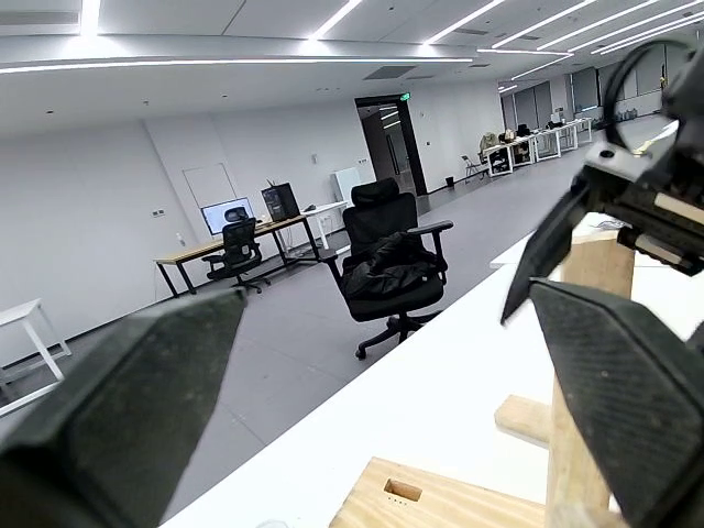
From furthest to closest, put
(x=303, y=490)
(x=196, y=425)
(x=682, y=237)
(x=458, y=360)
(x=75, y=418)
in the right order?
(x=458, y=360) → (x=303, y=490) → (x=682, y=237) → (x=196, y=425) → (x=75, y=418)

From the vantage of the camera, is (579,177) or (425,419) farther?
(425,419)

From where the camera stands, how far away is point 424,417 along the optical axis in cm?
42.9

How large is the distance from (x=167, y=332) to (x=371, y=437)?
15.94 inches

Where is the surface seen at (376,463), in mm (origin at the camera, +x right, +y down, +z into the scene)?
(10, 204, 372)

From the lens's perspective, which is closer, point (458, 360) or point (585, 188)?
point (585, 188)

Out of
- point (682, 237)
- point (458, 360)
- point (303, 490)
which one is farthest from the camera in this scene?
point (458, 360)

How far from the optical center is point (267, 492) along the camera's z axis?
382 millimetres

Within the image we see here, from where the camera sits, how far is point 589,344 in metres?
0.072

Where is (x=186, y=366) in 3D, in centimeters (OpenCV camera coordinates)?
(-3.7, 1.7, 6.8)

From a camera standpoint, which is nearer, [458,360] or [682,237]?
[682,237]

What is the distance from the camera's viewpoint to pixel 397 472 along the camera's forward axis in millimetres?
353

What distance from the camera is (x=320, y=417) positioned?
1.571ft

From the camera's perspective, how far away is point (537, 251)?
18.2 cm

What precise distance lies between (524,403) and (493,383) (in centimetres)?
6.3

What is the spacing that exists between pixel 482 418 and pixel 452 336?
0.660ft

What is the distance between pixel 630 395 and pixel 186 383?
0.280ft

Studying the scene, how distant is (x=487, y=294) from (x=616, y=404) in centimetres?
67.6

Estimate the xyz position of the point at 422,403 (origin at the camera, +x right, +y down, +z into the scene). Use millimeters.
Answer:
(76, 166, 454)

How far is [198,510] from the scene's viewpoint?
1.248 ft

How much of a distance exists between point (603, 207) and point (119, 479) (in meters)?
0.225

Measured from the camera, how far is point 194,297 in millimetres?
78

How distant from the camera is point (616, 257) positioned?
17.6cm
